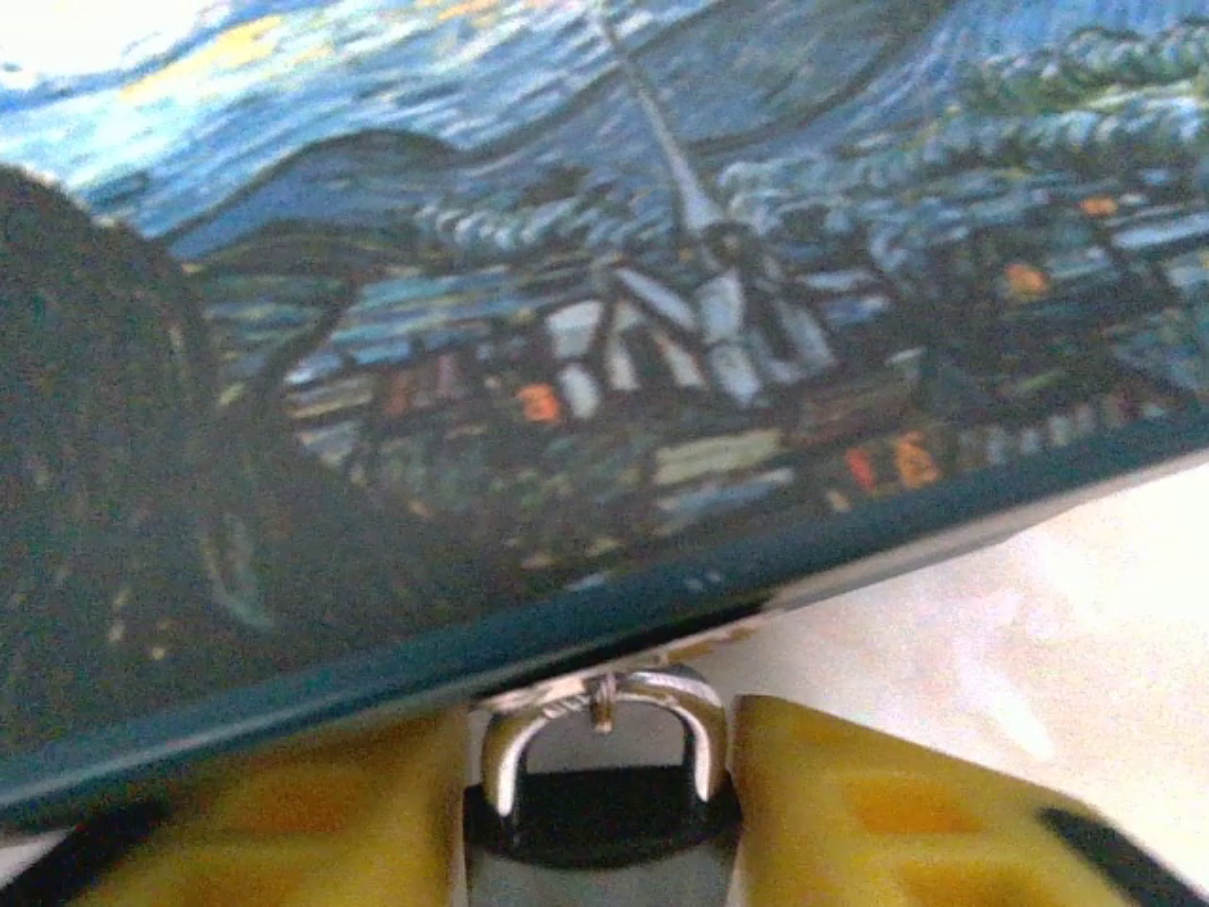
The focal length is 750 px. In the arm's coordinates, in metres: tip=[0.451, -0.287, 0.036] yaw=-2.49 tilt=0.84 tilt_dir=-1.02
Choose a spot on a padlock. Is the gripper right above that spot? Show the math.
Padlock: pixel (635, 836)
Spot straight below the gripper: (598, 731)
Offset right in the picture ~ 0.003 m
Offset up in the picture ~ -0.011 m
Picture right, in the arm's axes = (cos(yaw), sin(yaw)) = (cos(-2.49), sin(-2.49)) = (-0.795, -0.606)
Picture up, in the arm's axes = (-sin(yaw), cos(yaw)) = (0.606, -0.795)
Move = offset right * picture right + offset up * picture up = 0.003 * (-0.795, -0.606) + (-0.011) * (0.606, -0.795) = (-0.009, 0.007) m
Goal = tip + move = (0.451, -0.287) + (-0.009, 0.007) = (0.442, -0.280) m
Distance to move = sqrt((-0.009)**2 + 0.007**2) = 0.011 m
Lined up (within 0.02 m)? 0.011 < 0.02, so yes
